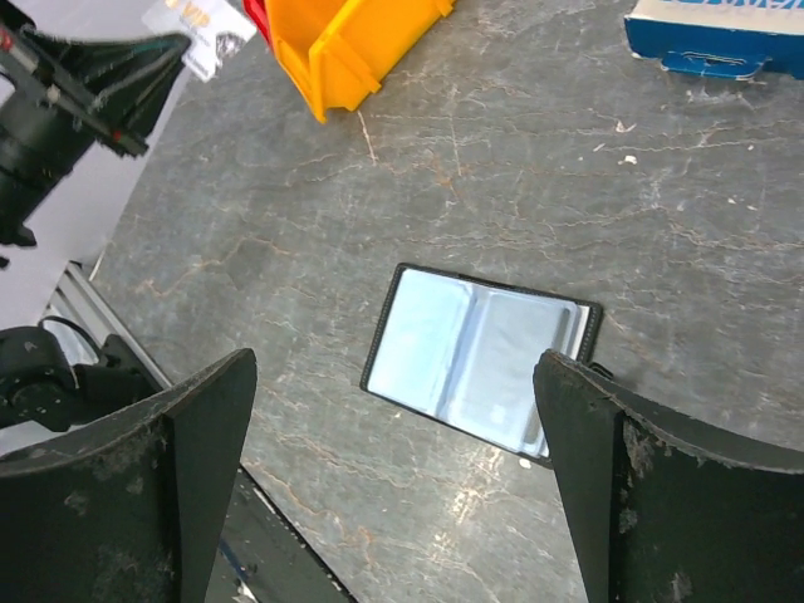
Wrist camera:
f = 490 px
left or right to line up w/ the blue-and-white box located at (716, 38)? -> The answer is right.
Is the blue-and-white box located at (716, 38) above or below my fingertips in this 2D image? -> The blue-and-white box located at (716, 38) appears above the fingertips in the 2D image.
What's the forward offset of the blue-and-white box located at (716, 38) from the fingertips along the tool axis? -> Looks like 8.1 inches.
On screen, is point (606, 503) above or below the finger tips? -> In the photo, point (606, 503) is below the finger tips.
